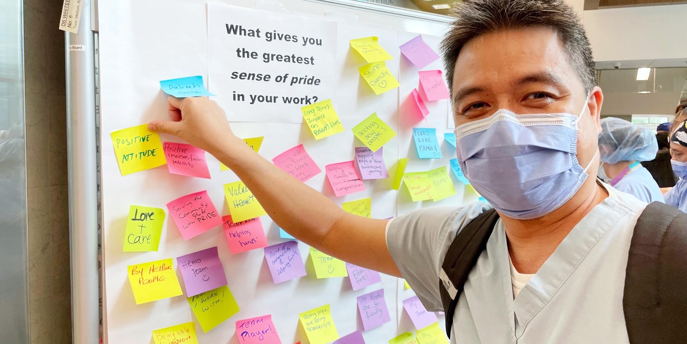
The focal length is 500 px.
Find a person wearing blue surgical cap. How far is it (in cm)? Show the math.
Position in the image: (628, 158)
Opposite edges: (611, 117), (648, 202)
Span in the image = √((648 − 611)² + (202 − 117)²) = 93 px
Physical span ≈ 38.5 cm
Distance = focal length × physical span ÷ span in the image = 500 × 38.5 ÷ 93 = 207.0 cm
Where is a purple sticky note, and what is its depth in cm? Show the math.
Position in the image: (201, 271)
Opposite edges: (183, 276), (221, 265)
Span in the image = √((221 − 183)² + (276 − 265)²) = 40 px
Physical span ≈ 6.6 cm
Distance = focal length × physical span ÷ span in the image = 500 × 6.6 ÷ 40 = 82.5 cm
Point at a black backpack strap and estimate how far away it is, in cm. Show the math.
Position in the image: (463, 260)
Opposite edges: (446, 333), (484, 212)
Span in the image = √((484 − 446)² + (333 − 212)²) = 127 px
Physical span ≈ 19.2 cm
Distance = focal length × physical span ÷ span in the image = 500 × 19.2 ÷ 127 = 75.6 cm
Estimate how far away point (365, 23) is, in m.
0.97
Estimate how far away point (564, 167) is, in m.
0.68
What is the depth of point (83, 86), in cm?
73.4
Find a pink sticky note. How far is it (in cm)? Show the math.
Position in the image: (194, 214)
Opposite edges: (169, 211), (221, 218)
Span in the image = √((221 − 169)² + (218 − 211)²) = 52 px
Physical span ≈ 8.6 cm
Distance = focal length × physical span ÷ span in the image = 500 × 8.6 ÷ 52 = 82.7 cm
